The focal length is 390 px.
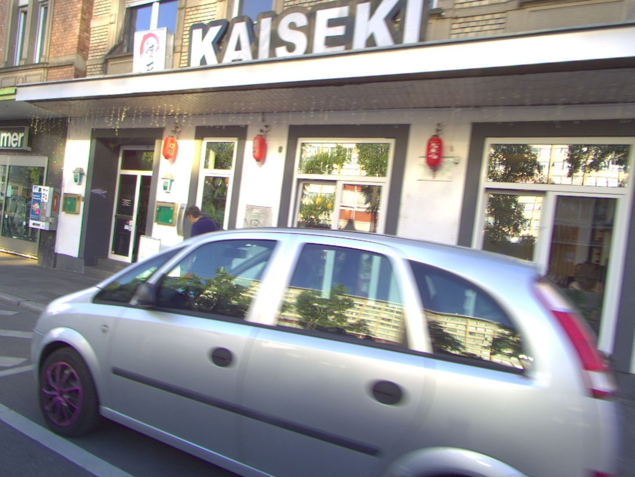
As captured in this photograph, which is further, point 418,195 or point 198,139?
point 198,139

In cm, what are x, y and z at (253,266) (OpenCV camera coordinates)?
(-60, 26, 366)

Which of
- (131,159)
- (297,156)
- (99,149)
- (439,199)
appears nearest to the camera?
(439,199)

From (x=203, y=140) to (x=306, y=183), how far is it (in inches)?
95.8

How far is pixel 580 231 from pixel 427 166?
584 centimetres

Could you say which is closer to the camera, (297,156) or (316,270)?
(316,270)

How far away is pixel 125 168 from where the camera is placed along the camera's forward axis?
10.6 meters

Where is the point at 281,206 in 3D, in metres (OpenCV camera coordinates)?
(-0.65, -0.55, 7.02)

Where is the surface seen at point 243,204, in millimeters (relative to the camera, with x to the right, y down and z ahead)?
(-1429, -620, 7444)

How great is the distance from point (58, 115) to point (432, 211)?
9085 mm

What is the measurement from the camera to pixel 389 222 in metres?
6.24

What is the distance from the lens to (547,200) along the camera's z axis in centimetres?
558

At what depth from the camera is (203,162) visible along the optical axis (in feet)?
25.9

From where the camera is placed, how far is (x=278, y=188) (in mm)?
7154

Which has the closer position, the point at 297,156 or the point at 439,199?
the point at 439,199

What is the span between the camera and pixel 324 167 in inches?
464

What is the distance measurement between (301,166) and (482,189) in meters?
3.08

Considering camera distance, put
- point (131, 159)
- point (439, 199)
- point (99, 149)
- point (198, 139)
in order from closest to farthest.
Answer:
point (439, 199), point (198, 139), point (99, 149), point (131, 159)

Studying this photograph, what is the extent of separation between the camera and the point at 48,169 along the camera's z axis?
384 inches

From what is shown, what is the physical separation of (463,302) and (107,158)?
985 centimetres

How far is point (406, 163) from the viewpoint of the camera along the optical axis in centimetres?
618

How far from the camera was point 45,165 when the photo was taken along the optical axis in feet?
32.0

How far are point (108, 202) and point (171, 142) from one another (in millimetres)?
3061
